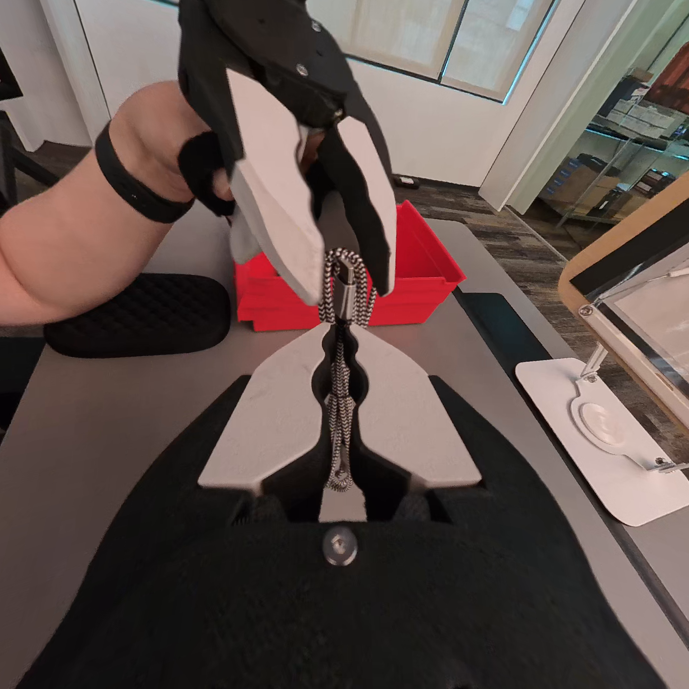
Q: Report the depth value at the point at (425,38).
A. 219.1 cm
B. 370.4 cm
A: A
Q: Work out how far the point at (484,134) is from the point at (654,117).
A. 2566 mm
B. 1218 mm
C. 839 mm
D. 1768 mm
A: B
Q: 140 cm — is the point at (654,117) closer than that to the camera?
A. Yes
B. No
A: B
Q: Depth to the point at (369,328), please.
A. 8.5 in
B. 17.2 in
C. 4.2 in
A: B
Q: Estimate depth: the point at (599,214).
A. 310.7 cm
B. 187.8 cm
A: A
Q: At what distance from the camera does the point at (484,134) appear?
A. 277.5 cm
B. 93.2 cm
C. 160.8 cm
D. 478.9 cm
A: A
